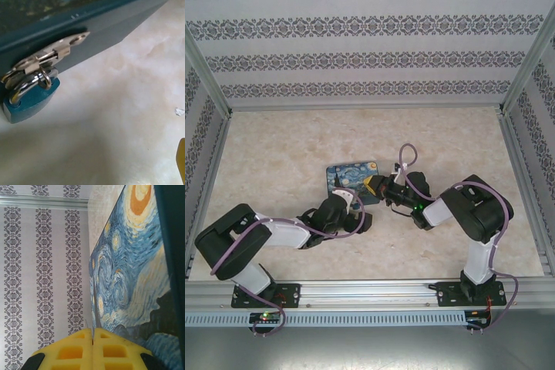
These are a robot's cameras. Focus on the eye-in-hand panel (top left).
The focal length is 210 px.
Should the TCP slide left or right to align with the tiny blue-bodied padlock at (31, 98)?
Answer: left
